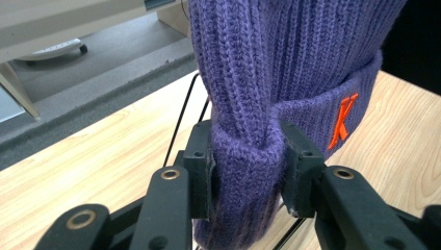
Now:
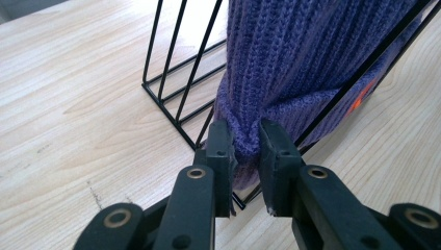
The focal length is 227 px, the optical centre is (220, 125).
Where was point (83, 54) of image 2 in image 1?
[107, 173]
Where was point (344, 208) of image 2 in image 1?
on the gripper
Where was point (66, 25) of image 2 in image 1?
[93, 146]
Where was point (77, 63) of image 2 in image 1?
[103, 181]
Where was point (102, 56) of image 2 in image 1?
[121, 175]
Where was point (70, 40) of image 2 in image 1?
[97, 160]
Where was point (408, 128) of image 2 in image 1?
hidden
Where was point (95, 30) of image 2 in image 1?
[115, 150]
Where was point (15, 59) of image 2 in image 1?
[56, 180]
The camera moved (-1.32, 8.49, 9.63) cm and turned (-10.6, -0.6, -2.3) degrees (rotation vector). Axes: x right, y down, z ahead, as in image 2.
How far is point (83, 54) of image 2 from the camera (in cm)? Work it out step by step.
Match in image 1: (107, 173)
Lens distortion: small
With the camera's turn undone = (107, 173) rotated by (10.6, 0.6, 2.3) degrees = (111, 126)
Disparity in y = 126 − 54 = 72 px
Pixels from centre = 126 − 125 = 1 px
Depth = (focal length × move down − pixels from centre × move ahead) / disparity = (227 × 8.49 − 1 × 9.63) / 72 = (1927.23 − 9.63) / 72 = 1917.6 / 72 = 26.6 cm
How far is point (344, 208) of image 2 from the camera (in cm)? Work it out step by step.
Match in image 1: it moves with the camera, so can't triangulate
Depth by eye ≈ 5.3 cm
